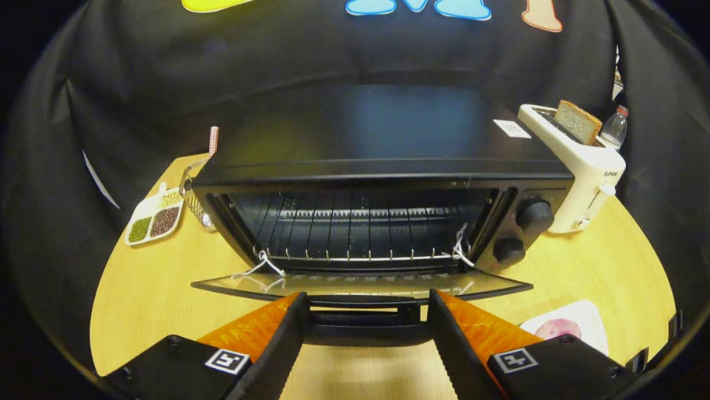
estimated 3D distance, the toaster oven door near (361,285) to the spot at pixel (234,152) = 209 mm
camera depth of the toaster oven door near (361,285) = 270 mm
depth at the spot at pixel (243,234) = 236 mm
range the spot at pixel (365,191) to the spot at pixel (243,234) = 144 mm
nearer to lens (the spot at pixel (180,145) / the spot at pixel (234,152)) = The spot at pixel (234,152)
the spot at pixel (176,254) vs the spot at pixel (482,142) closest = The spot at pixel (482,142)
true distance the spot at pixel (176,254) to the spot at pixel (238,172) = 289 mm
